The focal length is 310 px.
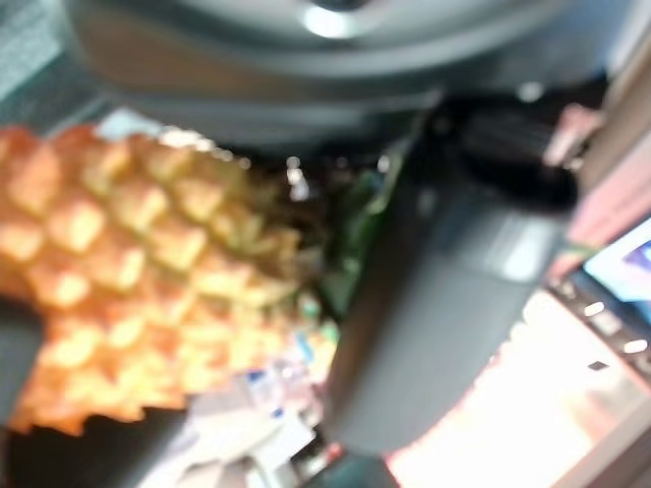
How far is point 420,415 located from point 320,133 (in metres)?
0.077

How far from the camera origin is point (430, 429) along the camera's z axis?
0.307 ft

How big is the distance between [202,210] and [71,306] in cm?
4.9

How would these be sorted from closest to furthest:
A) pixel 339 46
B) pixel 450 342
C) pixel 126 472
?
pixel 339 46
pixel 450 342
pixel 126 472

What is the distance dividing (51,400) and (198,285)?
0.069m

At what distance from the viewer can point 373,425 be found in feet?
0.292

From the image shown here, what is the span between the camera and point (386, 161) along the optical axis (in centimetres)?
8.7

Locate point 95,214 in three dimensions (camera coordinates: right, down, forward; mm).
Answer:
(-76, -13, 96)

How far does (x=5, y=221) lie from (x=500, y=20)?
0.133m

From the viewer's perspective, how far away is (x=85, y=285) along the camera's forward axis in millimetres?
96

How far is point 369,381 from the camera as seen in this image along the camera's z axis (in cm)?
8.1

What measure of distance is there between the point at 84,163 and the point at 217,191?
0.042 m

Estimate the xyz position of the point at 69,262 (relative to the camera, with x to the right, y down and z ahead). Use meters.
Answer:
(-0.083, 0.002, 0.094)

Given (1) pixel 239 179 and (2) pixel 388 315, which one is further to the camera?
(1) pixel 239 179

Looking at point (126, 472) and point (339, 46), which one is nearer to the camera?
point (339, 46)

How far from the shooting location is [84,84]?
256mm

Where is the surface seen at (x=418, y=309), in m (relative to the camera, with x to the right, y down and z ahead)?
(0.016, 0.011, 0.065)

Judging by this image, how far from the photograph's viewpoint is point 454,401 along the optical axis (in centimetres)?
8.2

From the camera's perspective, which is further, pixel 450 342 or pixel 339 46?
pixel 450 342

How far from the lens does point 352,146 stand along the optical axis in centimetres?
7.4

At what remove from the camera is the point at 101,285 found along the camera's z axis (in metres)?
0.097

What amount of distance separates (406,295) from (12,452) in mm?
185

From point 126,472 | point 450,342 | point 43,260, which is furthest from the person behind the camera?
point 126,472
